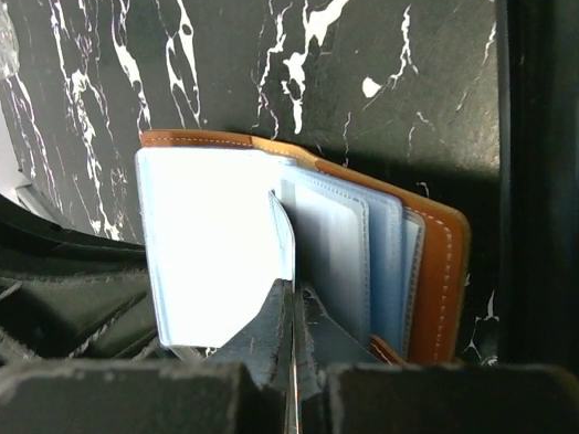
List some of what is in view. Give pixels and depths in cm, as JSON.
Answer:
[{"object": "others", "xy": [329, 255], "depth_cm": 13.5}]

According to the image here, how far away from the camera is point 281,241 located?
0.523 ft

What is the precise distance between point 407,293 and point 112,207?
26.3 centimetres

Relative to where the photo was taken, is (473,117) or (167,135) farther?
(167,135)

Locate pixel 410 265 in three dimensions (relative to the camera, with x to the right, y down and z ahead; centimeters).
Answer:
(3.2, 1.3, 11.5)

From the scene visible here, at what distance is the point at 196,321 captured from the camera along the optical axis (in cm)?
19.4

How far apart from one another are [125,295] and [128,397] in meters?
0.180

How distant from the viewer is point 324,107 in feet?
0.468

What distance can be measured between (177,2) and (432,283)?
154 millimetres

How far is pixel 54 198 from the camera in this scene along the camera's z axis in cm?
43.6

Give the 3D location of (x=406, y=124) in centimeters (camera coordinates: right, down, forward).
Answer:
(3.3, -2.6, 12.2)

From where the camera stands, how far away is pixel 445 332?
0.377 ft

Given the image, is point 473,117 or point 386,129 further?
point 386,129

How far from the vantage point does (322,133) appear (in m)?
0.147

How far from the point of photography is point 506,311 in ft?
0.364

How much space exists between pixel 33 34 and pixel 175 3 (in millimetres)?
204

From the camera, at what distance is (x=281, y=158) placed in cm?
16.0

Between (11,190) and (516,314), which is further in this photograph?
(11,190)
